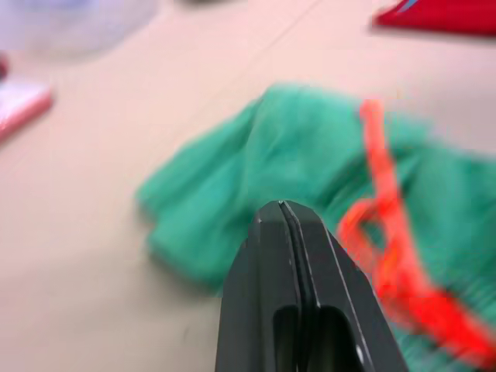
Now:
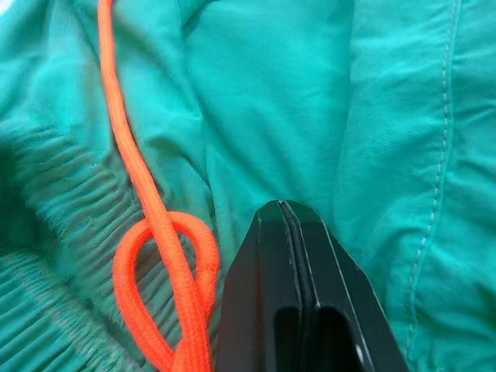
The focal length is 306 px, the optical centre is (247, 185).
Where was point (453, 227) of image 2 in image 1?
out of view
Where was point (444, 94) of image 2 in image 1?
out of view
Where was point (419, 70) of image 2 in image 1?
out of view
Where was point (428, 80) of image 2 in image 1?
out of view
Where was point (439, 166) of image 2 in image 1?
out of view
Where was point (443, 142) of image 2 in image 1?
out of view
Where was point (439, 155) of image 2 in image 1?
out of view
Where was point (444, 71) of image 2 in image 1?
out of view
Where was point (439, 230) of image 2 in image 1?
out of view
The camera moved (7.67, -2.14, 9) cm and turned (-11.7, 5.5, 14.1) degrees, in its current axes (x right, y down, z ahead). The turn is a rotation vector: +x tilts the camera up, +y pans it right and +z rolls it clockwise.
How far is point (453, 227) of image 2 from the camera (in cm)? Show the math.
Same point in image 1: out of view, so can't triangulate
Depth by eye ≈ 7.1 cm
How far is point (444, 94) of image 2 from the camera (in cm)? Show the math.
Same point in image 1: out of view, so can't triangulate
Depth by eye ≈ 7.2 cm
